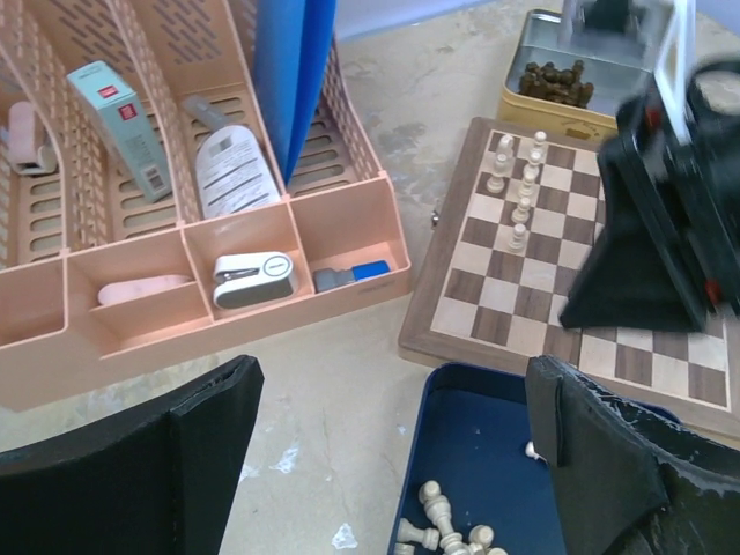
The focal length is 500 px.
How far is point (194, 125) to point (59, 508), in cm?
55.9 centimetres.

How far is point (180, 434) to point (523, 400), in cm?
32.5 centimetres.

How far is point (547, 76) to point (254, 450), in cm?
49.8 centimetres.

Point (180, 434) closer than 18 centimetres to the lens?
Yes.

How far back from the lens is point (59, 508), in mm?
70 millimetres.

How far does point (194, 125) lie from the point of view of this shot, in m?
0.572 metres.

